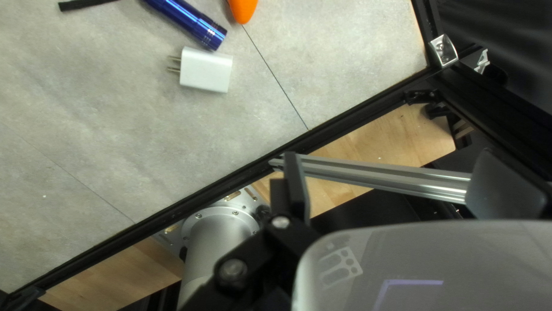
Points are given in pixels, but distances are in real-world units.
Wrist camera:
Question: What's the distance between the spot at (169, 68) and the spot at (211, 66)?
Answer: ~5.6 cm

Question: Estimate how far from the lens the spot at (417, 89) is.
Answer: ~35.1 cm

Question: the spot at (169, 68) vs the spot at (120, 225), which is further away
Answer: the spot at (120, 225)

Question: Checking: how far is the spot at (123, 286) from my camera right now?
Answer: ~56.3 cm

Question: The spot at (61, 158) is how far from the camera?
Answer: ~40.2 cm

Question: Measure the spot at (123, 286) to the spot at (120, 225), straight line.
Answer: ~16.0 cm

